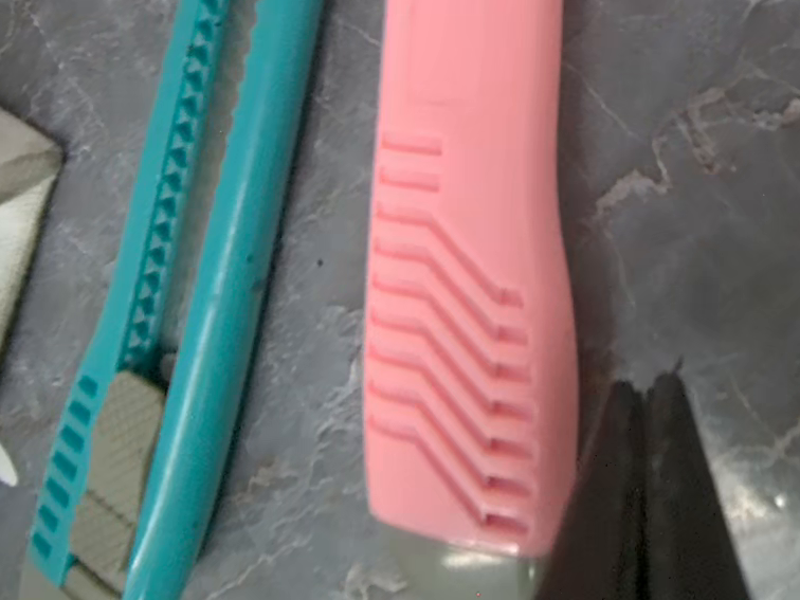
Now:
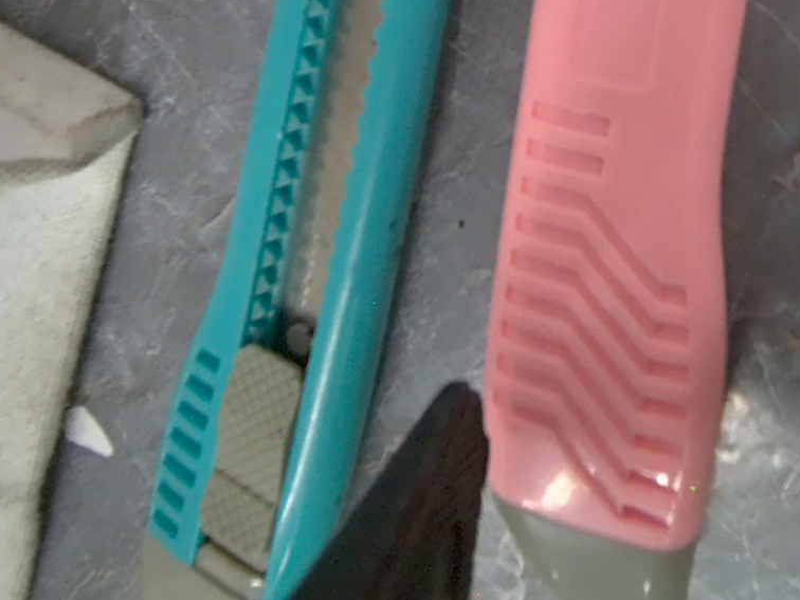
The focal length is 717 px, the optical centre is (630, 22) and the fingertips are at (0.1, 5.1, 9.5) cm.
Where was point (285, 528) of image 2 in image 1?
[145, 551]
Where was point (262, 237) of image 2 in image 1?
[141, 269]
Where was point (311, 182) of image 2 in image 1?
[189, 221]
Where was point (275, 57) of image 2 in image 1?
[159, 105]
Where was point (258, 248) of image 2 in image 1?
[136, 279]
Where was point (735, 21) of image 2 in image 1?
[547, 63]
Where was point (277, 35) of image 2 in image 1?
[162, 86]
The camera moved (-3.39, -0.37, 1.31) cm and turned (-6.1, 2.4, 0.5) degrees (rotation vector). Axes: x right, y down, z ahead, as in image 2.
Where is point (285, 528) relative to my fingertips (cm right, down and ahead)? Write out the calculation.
Same point in image 1: (145, 551)
Lens distortion: small
With the camera's turn undone = (145, 551) rotated by (6.1, -2.4, -0.5) degrees = (140, 458)
Parallax in x = 140 − 285 = -145 px
Pixels from centre = 140 − 630 = -490 px
Depth = (focal length × move right − pixels from centre × move ahead) ÷ parallax = (717 × (-3.39) − (-490) × 1.31) ÷ (-145) = (-2430.63 − (-641.9)) ÷ (-145) = -1788.73 ÷ (-145) = 12.3 cm
Right of the camera ≈ -6.0 cm
Down from the camera ≈ 8.1 cm
From the fingertips = (right, down, depth) − fingertips = (-6.0, 8.1, 12.3) − (0.1, 5.1, 9.5) = (-6.1, 3.0, 2.8) cm
Between the fingers? no
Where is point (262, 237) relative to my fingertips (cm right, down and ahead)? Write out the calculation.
Same point in image 1: (141, 269)
Lens distortion: small
With the camera's turn undone = (141, 269) rotated by (6.1, -2.4, -0.5) degrees = (114, 197)
Parallax in x = 114 − 262 = -148 px
Pixels from centre = 114 − 630 = -516 px
Depth = (focal length × move right − pixels from centre × move ahead) ÷ parallax = (717 × (-3.39) − (-516) × 1.31) ÷ (-148) = (-2430.63 − (-675.96)) ÷ (-148) = -1754.67 ÷ (-148) = 11.9 cm
Right of the camera ≈ -6.2 cm
Down from the camera ≈ 3.3 cm
From the fingertips = (right, down, depth) − fingertips = (-6.2, 3.3, 11.9) − (0.1, 5.1, 9.5) = (-6.3, -1.8, 2.4) cm
Between the fingers? no
